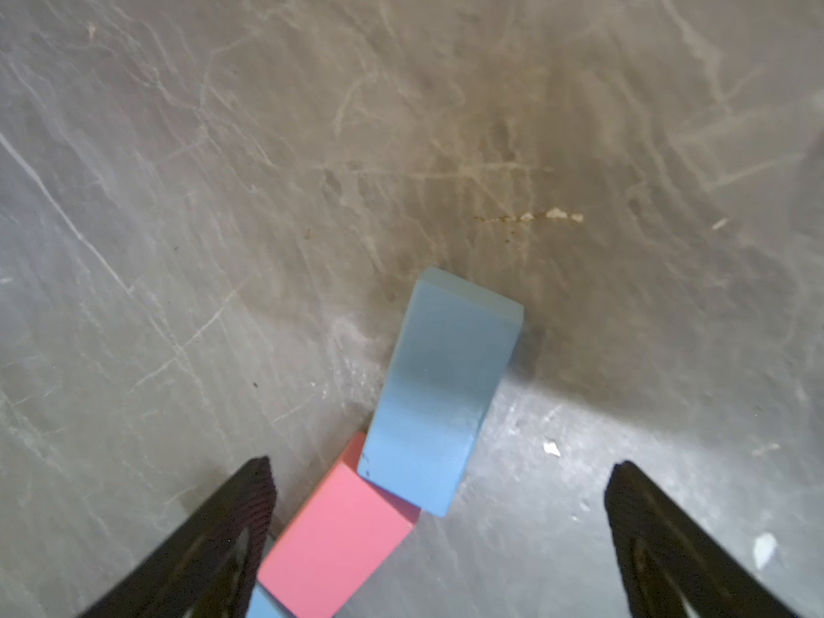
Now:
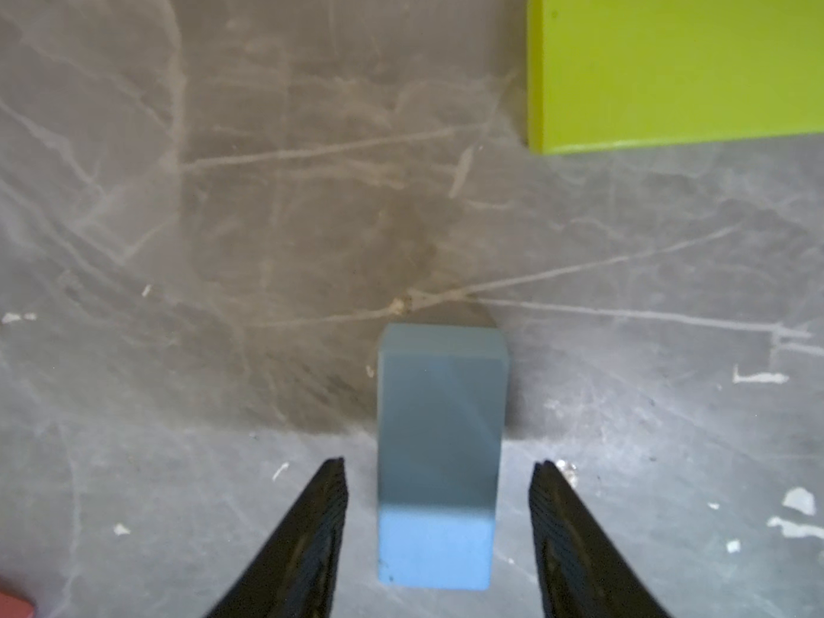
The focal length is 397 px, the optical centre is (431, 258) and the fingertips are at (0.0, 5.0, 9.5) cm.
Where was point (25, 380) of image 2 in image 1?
[536, 276]
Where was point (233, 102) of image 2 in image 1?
out of view
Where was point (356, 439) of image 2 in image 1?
out of view
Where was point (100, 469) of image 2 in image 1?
[564, 384]
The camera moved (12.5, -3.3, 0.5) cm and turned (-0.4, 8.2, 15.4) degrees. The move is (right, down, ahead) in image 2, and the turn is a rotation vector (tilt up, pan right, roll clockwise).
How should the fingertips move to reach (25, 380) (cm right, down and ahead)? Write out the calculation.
Same point in image 1: (536, 276)
Lens distortion: small
With the camera's turn undone = (536, 276) rotated by (0.4, -8.2, -15.4) degrees = (478, 253)
Shift in x = 478 − 25 = 453 px
Pixels from centre = 478 − 431 = 47 px
Depth = (focal length × move right − pixels from centre × move ahead) ÷ shift = (397 × 12.5 − 47 × 0.5) ÷ 453 = (4962.5 − 23.5) ÷ 453 = 4939 ÷ 453 = 10.9 cm
Right of the camera ≈ -11.2 cm
Down from the camera ≈ 3.1 cm
From the fingertips = (right, down, depth) − fingertips = (-11.2, 3.1, 10.9) − (0.0, 5.0, 9.5) = (-11.2, -1.9, 1.4) cm
If I closed now, would that point be between the fingertips? no
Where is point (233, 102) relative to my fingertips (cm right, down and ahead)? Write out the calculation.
Same point in image 1: out of view, so can't triangulate
Depth ≈ 9.1 cm
Right of the camera ≈ -4.5 cm
Down from the camera ≈ -3.3 cm
From the fingertips = (right, down, depth) − fingertips = (-4.5, -3.3, 9.1) − (0.0, 5.0, 9.5) = (-4.5, -8.3, -0.4) cm
If I closed now, would that point be between the fingertips? no
